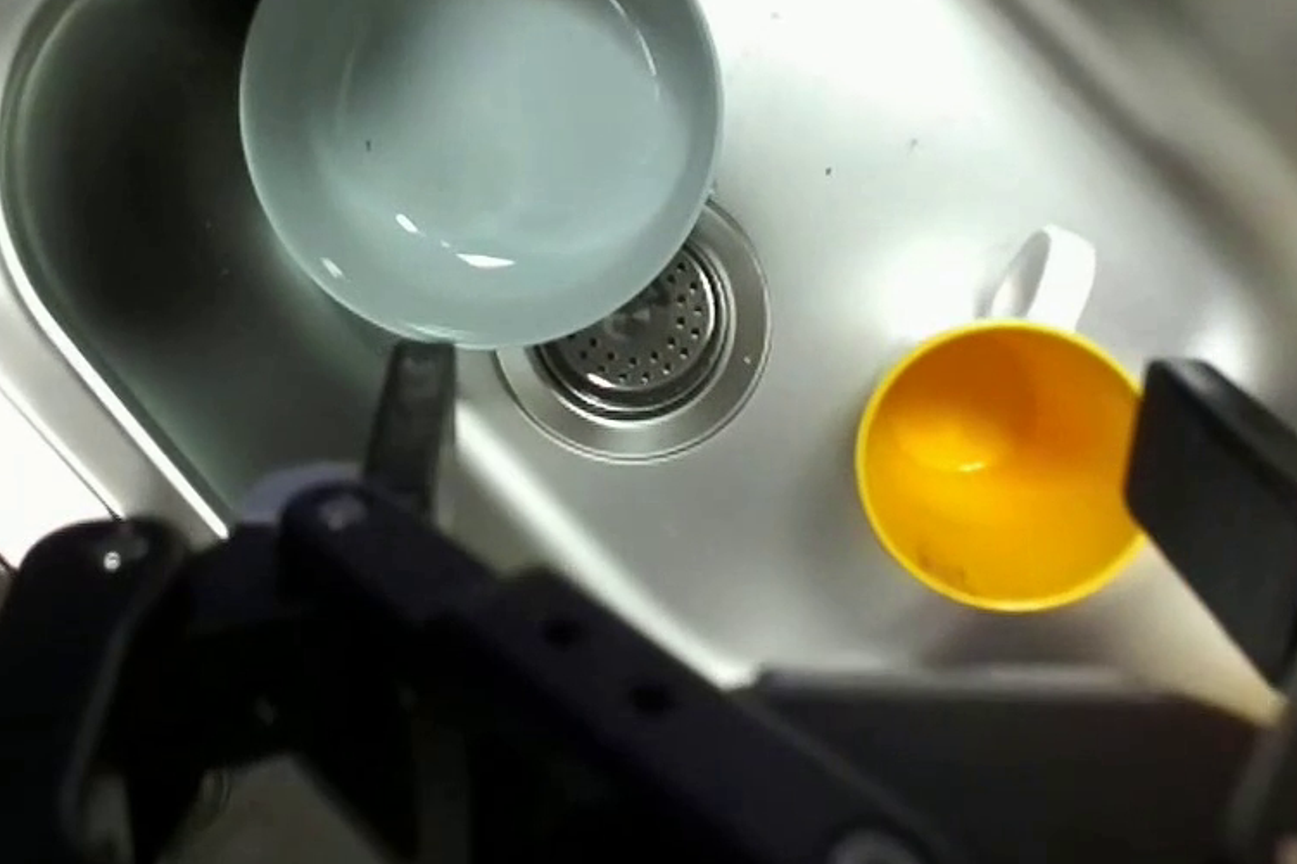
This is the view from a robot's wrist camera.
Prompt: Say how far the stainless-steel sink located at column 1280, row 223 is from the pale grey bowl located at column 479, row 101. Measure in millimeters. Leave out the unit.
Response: 307

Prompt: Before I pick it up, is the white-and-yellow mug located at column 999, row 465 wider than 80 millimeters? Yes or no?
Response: Yes.

